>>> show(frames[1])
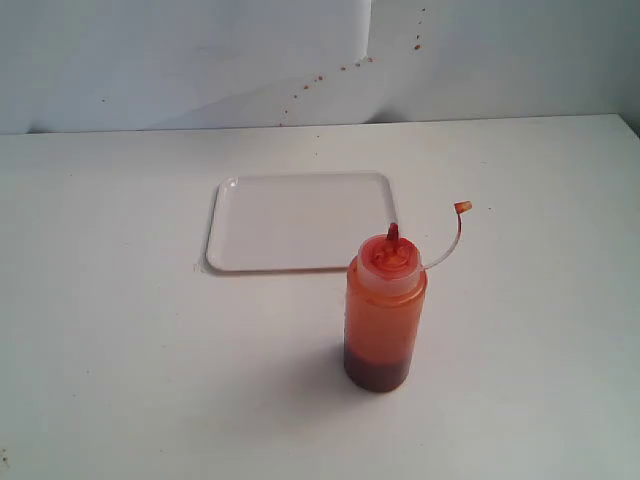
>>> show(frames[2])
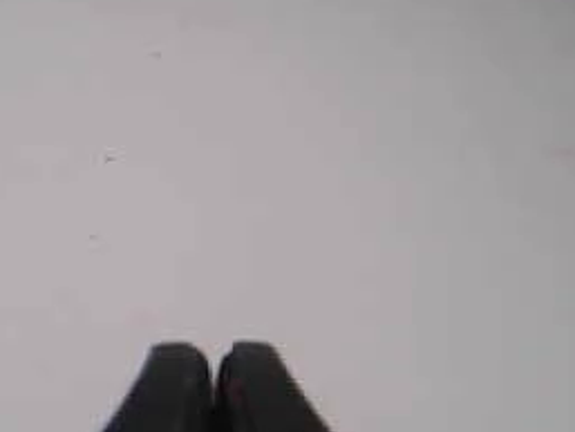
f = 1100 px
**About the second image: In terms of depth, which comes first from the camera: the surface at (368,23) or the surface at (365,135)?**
the surface at (365,135)

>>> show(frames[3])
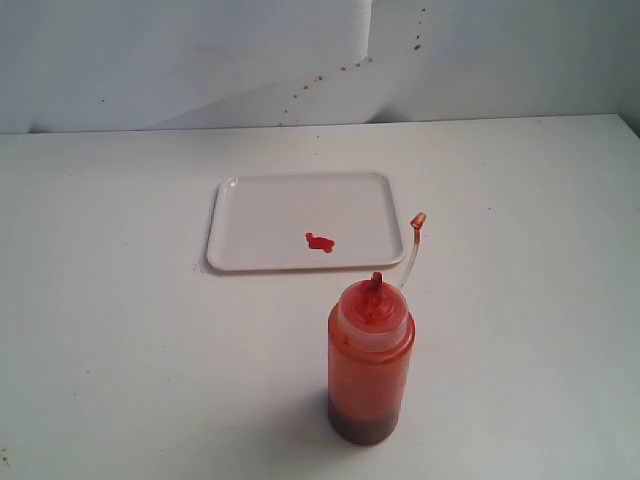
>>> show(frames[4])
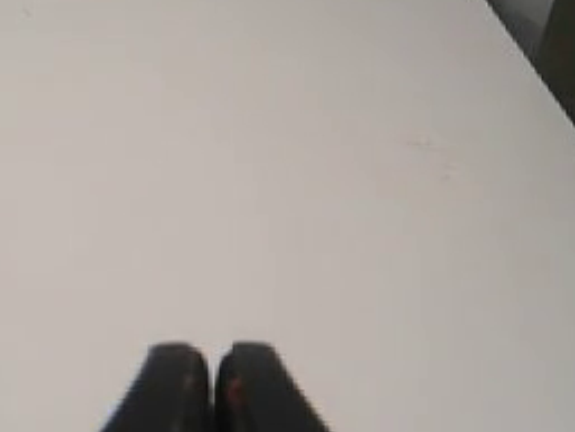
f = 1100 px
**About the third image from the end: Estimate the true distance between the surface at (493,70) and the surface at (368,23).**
8.4 cm

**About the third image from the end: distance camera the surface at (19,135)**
52.4 cm

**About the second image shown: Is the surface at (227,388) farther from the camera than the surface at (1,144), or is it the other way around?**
the surface at (1,144)

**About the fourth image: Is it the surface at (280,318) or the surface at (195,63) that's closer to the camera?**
the surface at (280,318)

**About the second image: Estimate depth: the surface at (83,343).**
40.0 cm

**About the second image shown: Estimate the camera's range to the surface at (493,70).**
58.3 cm

